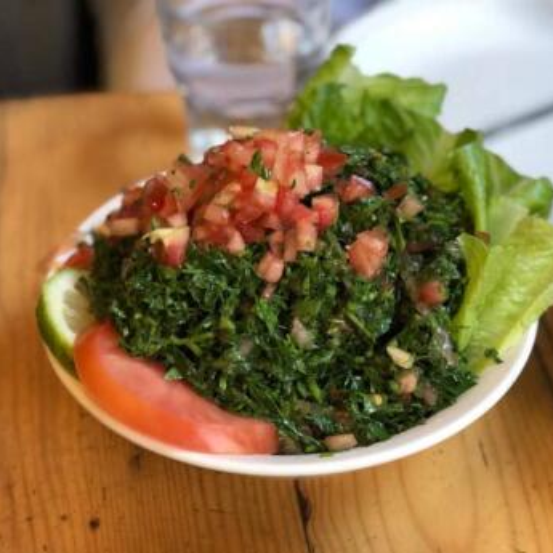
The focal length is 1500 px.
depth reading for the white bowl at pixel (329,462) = 43.5 centimeters
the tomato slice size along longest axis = 6.6 centimeters
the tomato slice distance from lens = 44.8 centimeters
